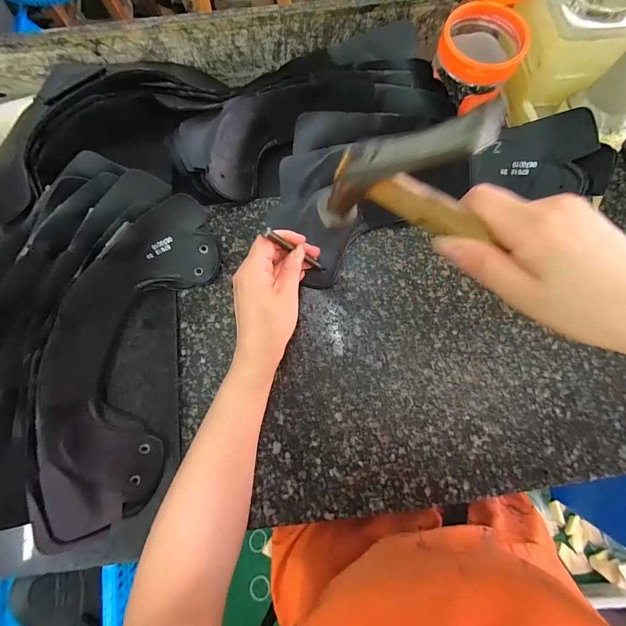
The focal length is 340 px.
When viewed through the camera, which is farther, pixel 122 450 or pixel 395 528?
pixel 395 528

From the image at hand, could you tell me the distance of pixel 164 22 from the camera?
1.173ft

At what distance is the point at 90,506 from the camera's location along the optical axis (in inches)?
11.61

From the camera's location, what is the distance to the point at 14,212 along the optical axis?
0.341m

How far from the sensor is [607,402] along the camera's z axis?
13.90 inches

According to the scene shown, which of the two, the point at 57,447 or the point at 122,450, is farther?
the point at 122,450

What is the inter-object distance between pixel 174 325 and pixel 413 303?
263mm

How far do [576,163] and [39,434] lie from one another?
1.641 feet

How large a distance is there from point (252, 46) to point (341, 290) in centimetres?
31.9

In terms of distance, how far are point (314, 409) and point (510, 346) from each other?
0.710 feet

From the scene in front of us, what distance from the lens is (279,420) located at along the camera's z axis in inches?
14.28

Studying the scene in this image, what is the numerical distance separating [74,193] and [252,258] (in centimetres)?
17.4

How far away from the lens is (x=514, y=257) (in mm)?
184

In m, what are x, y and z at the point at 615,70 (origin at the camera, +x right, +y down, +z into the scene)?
(0.284, -0.228, 0.294)

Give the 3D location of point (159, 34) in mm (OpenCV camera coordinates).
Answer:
(-175, -319, 366)

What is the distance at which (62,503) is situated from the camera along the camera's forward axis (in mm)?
284

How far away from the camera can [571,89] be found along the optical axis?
0.334 metres

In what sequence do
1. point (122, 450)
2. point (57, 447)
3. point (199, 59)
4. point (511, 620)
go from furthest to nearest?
point (199, 59) → point (122, 450) → point (57, 447) → point (511, 620)

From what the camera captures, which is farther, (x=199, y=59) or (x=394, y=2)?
(x=199, y=59)

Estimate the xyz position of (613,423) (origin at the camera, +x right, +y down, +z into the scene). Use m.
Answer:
(0.301, 0.109, 0.349)

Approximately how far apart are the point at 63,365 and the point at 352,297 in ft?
0.906

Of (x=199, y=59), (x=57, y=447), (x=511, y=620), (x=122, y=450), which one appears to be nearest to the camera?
(x=511, y=620)

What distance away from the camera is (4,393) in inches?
12.34
